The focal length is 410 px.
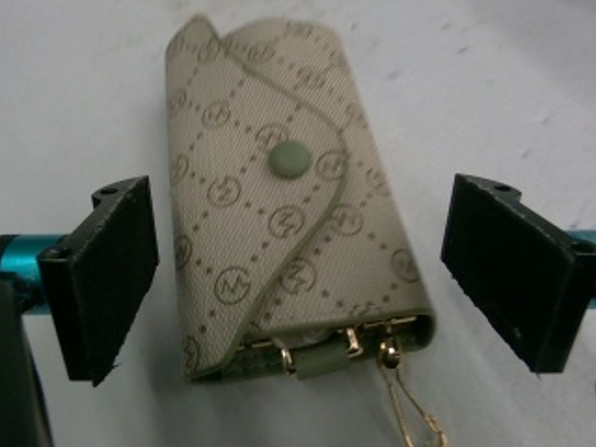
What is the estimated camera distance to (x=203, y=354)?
0.278 feet

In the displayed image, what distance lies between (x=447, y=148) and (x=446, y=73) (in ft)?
0.118

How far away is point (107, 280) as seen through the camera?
0.253 ft

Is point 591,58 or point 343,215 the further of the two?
point 591,58

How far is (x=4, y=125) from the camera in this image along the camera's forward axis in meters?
0.138

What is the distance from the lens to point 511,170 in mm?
138

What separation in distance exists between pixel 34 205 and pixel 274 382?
0.093 m

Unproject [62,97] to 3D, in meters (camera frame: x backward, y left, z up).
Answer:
(-0.145, 0.089, 0.047)

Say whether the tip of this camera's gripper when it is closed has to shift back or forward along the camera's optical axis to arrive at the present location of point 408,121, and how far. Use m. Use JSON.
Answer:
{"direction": "forward", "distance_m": 0.033}

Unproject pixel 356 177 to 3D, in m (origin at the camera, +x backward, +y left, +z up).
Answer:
(-0.102, -0.014, 0.011)

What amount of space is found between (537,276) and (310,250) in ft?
0.145

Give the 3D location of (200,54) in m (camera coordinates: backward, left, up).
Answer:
(-0.116, 0.029, 0.049)

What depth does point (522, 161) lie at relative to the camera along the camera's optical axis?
14.0cm

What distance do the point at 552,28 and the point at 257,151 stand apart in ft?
0.486

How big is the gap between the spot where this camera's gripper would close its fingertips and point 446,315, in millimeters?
44

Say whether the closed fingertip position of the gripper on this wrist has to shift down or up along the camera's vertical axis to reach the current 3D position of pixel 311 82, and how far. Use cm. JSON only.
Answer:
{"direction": "up", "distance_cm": 4.7}

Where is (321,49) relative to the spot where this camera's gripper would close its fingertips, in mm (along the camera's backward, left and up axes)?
(-15, -7, 61)

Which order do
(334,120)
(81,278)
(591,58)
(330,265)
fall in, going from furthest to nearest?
(591,58) > (334,120) > (330,265) > (81,278)

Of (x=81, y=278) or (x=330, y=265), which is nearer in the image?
(x=81, y=278)

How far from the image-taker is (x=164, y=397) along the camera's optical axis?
101 mm

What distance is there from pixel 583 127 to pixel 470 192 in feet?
0.269

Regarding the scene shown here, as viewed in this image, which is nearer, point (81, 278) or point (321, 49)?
point (81, 278)

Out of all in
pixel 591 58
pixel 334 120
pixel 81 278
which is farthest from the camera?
pixel 591 58

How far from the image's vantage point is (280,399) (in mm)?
102

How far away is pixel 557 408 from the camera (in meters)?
0.104

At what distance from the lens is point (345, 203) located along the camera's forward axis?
96 millimetres

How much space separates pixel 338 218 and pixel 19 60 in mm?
150
